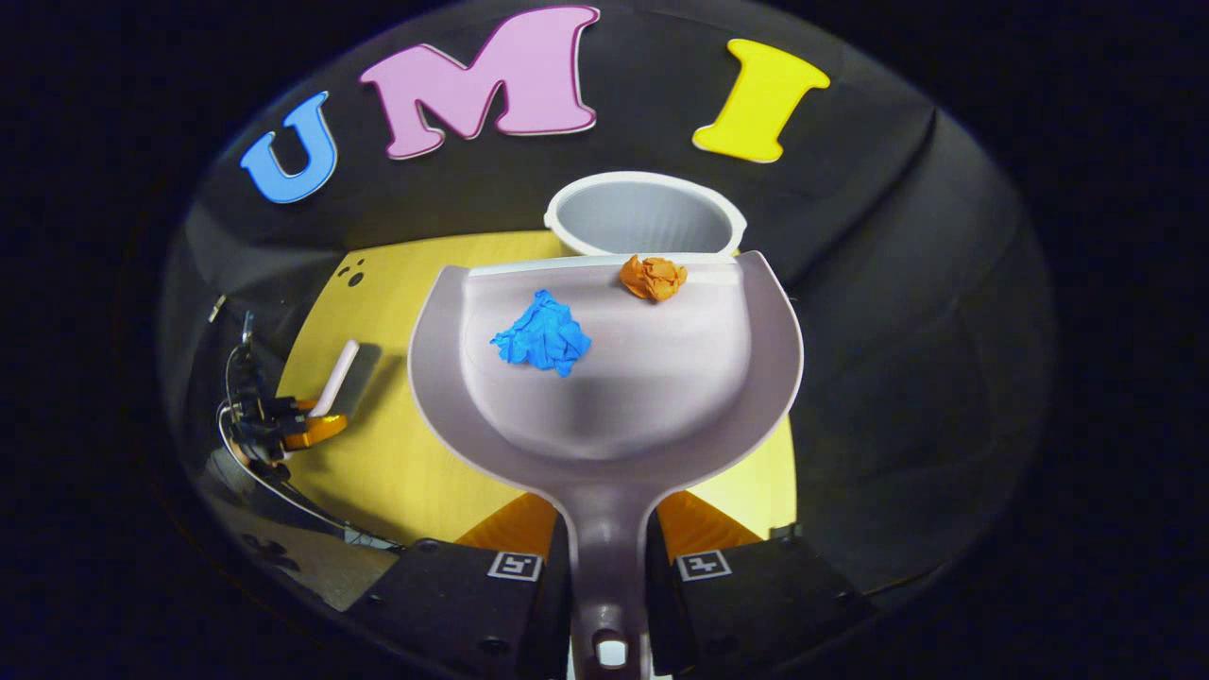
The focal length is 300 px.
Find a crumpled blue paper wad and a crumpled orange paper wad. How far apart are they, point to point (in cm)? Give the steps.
Crumpled blue paper wad: at (543, 337), depth ≈ 17.3 cm
Crumpled orange paper wad: at (654, 277), depth ≈ 16.8 cm
Difference in the image plane ≈ 7.5 cm
Depth difference = 17.3 - 16.8 = 0.5 cm
Total distance = √(difference in the image plane² + depth difference²) = √(7.5² + 0.5²) = 7.5 cm
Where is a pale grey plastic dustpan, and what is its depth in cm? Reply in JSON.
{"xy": [604, 378], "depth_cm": 16.7}
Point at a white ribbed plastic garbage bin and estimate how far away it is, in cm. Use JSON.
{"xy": [645, 222], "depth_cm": 42.0}
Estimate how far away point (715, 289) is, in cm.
17.7
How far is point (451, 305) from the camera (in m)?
0.171
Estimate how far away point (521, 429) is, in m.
0.155
